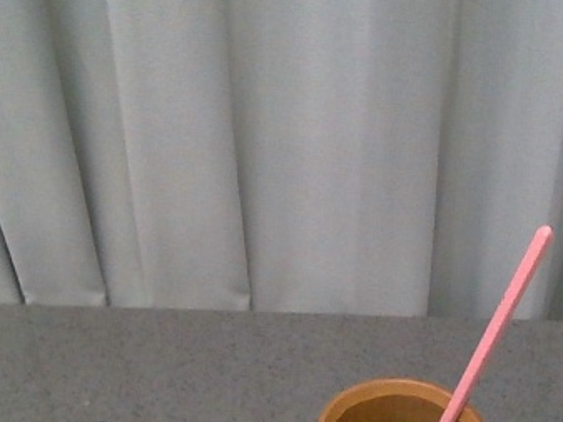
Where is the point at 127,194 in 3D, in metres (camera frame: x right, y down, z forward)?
(-0.138, -0.014, 0.617)

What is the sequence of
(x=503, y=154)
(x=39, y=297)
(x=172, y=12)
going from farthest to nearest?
(x=39, y=297) → (x=503, y=154) → (x=172, y=12)

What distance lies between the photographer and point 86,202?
0.629 metres

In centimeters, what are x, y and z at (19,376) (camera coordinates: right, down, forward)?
(-22.1, 14.0, 55.9)

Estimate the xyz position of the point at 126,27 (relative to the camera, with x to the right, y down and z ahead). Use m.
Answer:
(-0.115, -0.135, 0.521)

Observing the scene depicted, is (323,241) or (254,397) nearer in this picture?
(254,397)

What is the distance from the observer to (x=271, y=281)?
64.4cm

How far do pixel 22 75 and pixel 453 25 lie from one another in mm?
347

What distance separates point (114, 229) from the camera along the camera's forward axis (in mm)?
637

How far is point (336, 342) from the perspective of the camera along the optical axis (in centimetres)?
58.5

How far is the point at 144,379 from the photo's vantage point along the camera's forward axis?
549 mm

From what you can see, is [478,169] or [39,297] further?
[39,297]

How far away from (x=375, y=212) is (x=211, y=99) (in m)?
0.167

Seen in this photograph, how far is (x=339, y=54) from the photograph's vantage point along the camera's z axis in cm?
53.3

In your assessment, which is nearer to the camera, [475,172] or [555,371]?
[555,371]

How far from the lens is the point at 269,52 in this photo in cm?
56.0

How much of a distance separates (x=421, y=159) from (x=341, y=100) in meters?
0.086

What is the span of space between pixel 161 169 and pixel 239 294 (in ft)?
0.477

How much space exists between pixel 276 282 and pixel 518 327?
0.233 meters

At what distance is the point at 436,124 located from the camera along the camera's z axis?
0.564 m

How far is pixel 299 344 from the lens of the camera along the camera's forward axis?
1.917 feet

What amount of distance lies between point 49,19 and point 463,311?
456 millimetres

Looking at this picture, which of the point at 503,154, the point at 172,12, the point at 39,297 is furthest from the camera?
the point at 39,297
